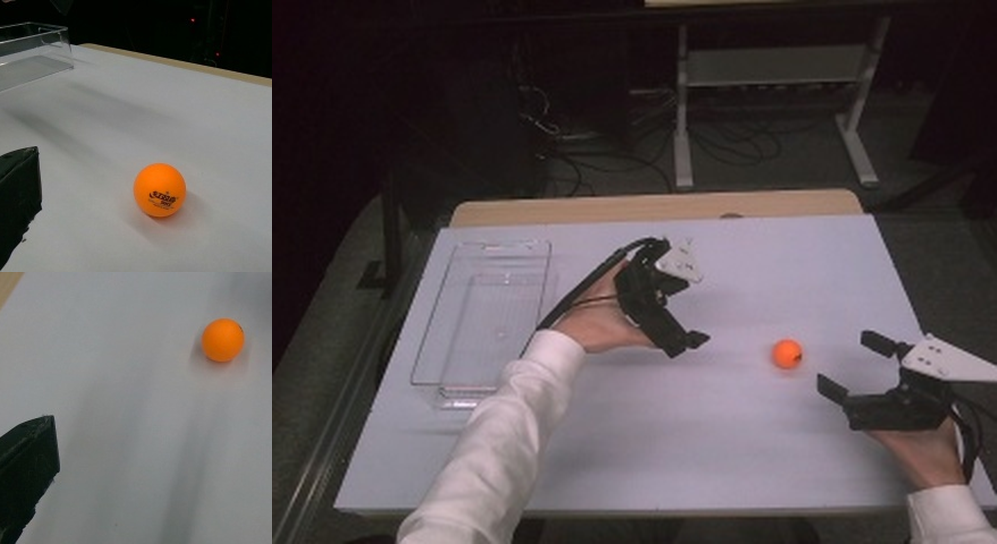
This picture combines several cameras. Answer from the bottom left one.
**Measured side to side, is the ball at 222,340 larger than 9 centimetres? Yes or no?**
no

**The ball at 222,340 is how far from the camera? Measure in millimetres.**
223

